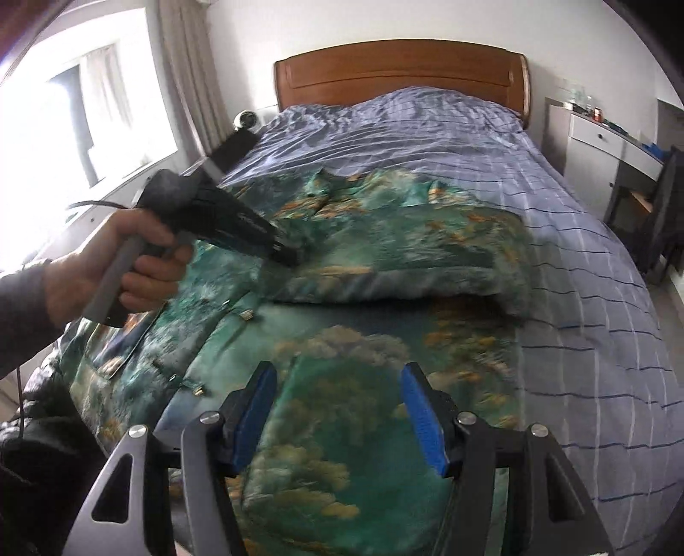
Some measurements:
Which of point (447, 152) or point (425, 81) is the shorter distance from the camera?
Point (447, 152).
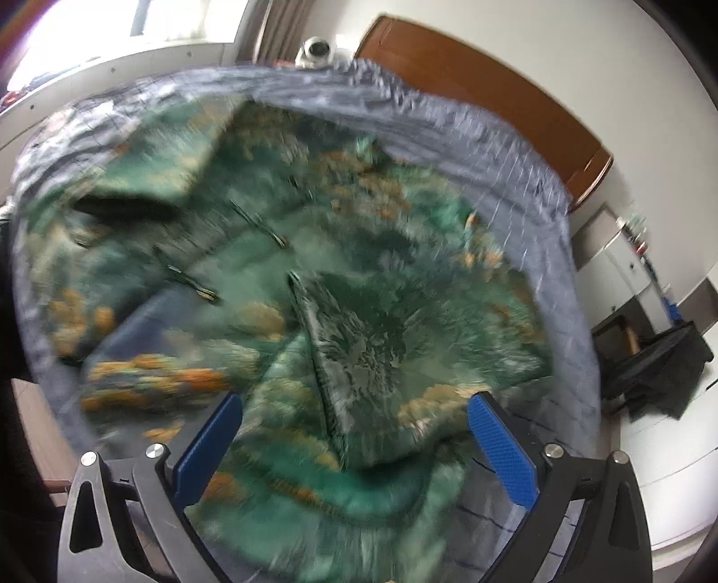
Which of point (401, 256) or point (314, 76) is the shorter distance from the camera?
Point (401, 256).
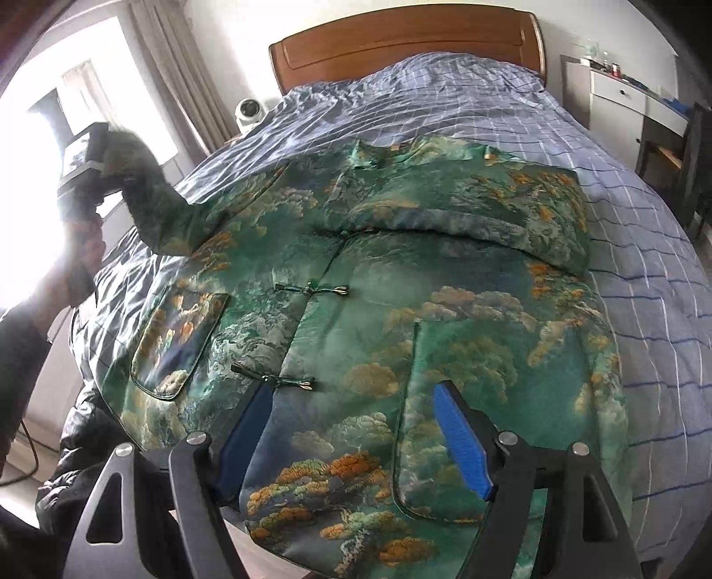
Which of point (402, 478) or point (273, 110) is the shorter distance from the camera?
Point (402, 478).
